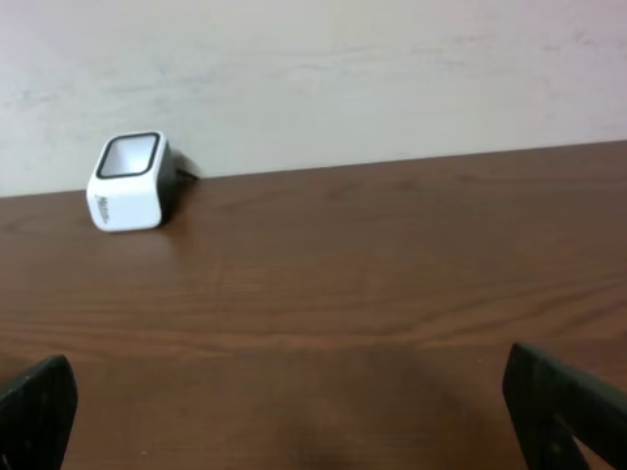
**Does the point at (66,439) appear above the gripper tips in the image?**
No

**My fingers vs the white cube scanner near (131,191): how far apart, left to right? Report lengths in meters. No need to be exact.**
Left 0.17 m

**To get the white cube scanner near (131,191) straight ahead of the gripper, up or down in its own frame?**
Down

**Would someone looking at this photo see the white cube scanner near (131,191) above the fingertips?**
Yes

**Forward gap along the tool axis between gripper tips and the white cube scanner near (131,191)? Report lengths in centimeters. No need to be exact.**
38 cm

